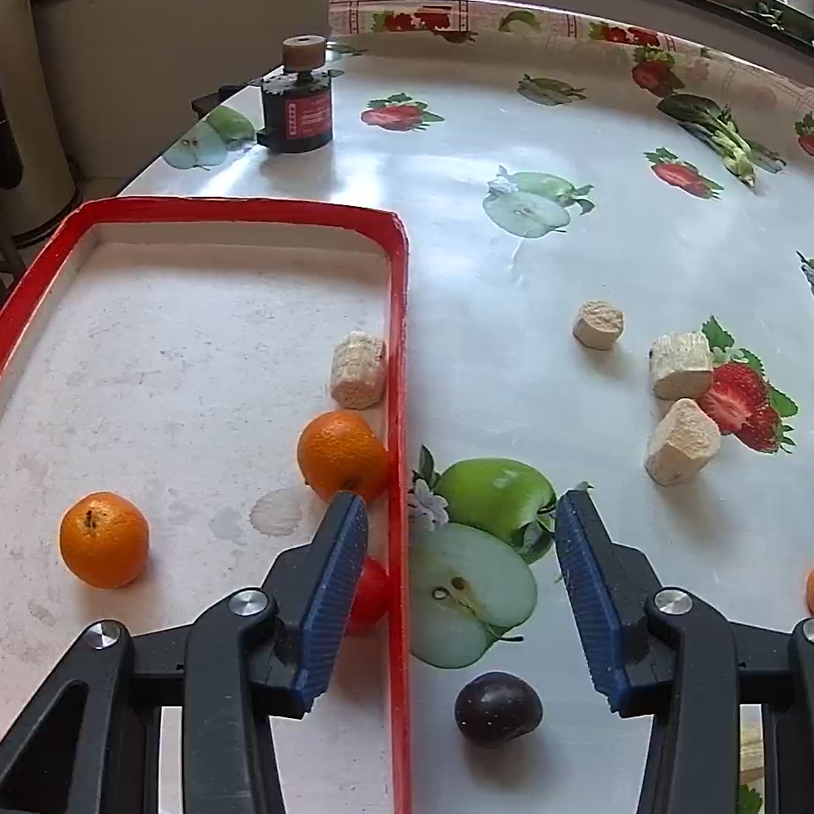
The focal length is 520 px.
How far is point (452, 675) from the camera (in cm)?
16.3
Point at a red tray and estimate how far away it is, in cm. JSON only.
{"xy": [399, 490], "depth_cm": 17.4}
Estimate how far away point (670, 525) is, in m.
0.21
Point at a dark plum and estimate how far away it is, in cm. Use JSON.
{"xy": [497, 709], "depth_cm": 13.8}
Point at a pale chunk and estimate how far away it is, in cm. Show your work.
Position in the image: (359, 369)
Edges: (331, 368), (386, 373)
Span in pixels = sqrt((386 - 331)^2 + (373 - 368)^2) = 55 px
Physical span ≈ 2.4 cm
Distance from the camera = focal length * physical span / span in pixels = 520 * 2.4 / 55 = 22.7 cm
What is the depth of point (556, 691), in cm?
16.1
